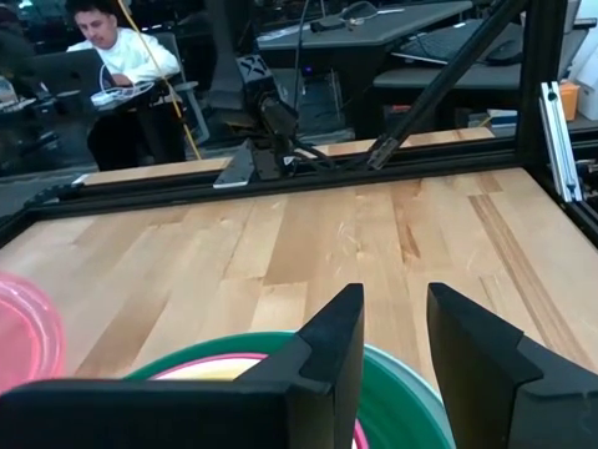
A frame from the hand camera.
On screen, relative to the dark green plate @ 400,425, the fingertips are higher.
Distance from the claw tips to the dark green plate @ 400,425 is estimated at 15 centimetres.
